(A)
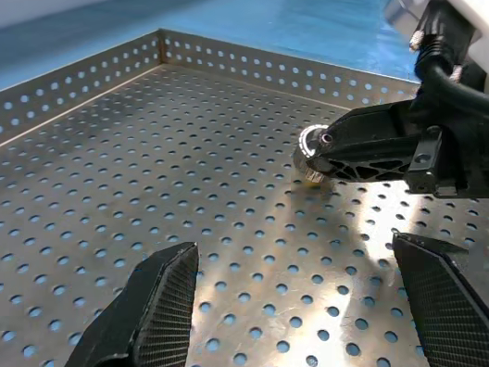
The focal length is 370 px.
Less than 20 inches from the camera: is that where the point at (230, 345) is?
yep

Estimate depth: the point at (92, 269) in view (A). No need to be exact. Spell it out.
eight inches

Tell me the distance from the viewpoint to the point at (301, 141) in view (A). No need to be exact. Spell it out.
ten inches

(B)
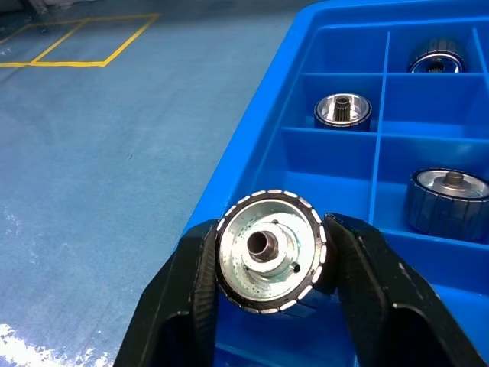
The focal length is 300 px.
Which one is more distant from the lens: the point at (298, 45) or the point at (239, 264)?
the point at (298, 45)

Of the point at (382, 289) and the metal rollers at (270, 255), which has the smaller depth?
the point at (382, 289)

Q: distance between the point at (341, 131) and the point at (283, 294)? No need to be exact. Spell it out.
four inches

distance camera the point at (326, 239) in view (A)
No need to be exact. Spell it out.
nine inches

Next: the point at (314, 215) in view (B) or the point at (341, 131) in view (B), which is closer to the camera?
the point at (314, 215) in view (B)

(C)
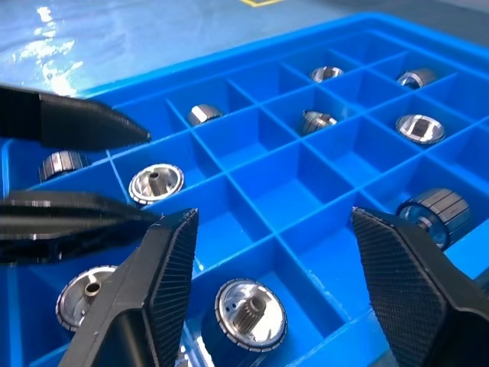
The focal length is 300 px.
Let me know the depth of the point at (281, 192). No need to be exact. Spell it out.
eight inches

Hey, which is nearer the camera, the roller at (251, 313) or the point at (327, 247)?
the roller at (251, 313)

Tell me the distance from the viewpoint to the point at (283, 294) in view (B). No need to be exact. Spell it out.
three inches

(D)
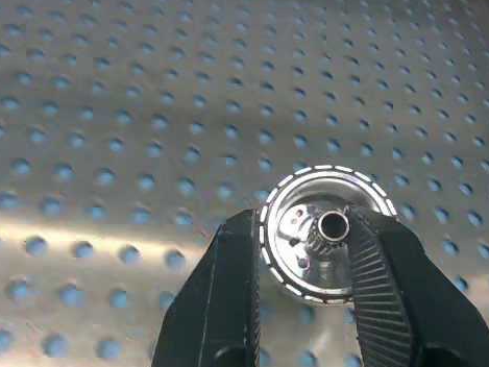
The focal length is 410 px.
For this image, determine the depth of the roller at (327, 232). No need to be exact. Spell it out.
four inches

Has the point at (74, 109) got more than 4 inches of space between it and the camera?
yep

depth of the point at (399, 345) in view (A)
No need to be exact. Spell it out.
seven inches

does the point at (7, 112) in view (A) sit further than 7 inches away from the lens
yep

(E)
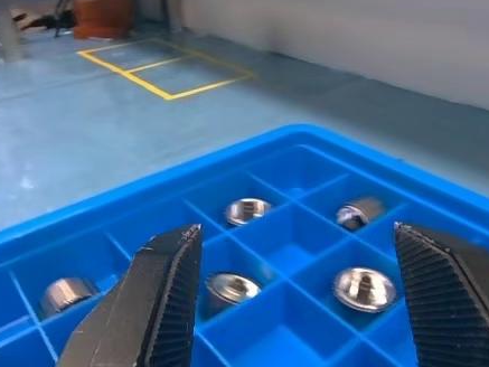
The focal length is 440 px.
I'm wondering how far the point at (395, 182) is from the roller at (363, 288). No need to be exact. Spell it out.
three inches

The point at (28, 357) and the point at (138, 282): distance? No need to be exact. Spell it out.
seven inches

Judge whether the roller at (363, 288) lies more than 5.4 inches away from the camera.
yep

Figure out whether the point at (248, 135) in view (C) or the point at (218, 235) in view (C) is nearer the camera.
the point at (218, 235) in view (C)

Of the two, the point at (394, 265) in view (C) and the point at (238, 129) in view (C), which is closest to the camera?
the point at (394, 265) in view (C)

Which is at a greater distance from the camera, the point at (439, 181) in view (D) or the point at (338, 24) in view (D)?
the point at (338, 24) in view (D)

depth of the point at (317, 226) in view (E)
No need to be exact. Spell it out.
eleven inches

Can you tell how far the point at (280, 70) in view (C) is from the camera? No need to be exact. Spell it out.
ten inches

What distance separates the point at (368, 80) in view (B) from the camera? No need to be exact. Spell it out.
eight inches

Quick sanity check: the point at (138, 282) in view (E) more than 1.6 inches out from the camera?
yep

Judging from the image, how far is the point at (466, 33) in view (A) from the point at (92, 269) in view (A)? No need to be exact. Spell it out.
eight inches

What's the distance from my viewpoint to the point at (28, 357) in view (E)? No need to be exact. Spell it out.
eight inches

